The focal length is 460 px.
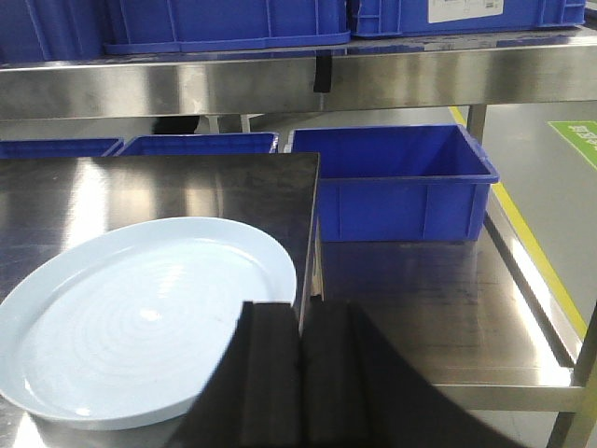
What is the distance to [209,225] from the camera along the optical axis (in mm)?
367

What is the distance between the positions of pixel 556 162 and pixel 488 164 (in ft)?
5.167

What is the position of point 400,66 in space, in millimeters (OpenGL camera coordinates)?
(106, 147, -492)

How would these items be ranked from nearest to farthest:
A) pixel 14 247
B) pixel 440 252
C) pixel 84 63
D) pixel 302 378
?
pixel 302 378 → pixel 14 247 → pixel 84 63 → pixel 440 252

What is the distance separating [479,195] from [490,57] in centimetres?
61.6

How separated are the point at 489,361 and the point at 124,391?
680 millimetres

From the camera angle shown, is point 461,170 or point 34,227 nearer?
point 34,227

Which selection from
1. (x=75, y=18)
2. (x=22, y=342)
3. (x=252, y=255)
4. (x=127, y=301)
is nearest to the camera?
(x=22, y=342)

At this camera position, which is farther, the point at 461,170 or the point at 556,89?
the point at 461,170

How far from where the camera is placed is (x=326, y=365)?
8.9cm

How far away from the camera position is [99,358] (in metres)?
0.277

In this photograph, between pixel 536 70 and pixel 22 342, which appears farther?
pixel 536 70

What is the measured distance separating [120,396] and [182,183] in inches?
10.39

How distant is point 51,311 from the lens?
31.0 cm

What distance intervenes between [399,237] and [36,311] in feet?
2.989

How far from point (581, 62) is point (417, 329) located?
1.760ft

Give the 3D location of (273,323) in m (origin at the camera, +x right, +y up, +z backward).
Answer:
(-0.005, -0.025, -0.100)

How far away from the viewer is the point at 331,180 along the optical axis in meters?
1.053

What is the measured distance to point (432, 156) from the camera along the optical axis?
1.202 metres

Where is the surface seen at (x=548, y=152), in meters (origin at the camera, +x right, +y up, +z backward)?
(1.321, 0.282, -2.486)

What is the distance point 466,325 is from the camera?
0.858 meters

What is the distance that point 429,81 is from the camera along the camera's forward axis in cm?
49.6

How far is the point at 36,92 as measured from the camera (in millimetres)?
524
